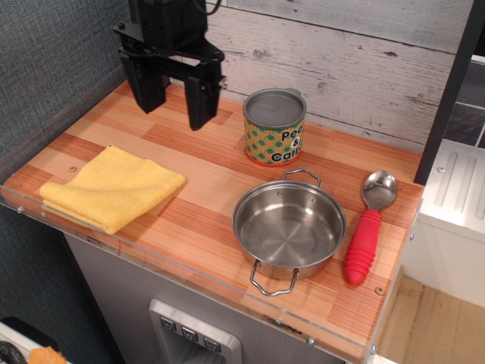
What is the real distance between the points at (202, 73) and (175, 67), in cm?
2.9
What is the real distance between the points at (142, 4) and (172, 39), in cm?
3.0
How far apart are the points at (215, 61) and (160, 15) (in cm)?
4.9
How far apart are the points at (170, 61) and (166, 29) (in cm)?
3.8
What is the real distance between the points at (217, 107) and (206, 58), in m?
0.055
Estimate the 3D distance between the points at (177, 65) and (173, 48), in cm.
2.1
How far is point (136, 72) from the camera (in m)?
0.370
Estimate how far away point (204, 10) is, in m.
0.350
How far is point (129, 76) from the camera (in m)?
0.374
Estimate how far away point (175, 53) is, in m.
0.335
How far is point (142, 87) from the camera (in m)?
0.382
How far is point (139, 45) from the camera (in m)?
0.367
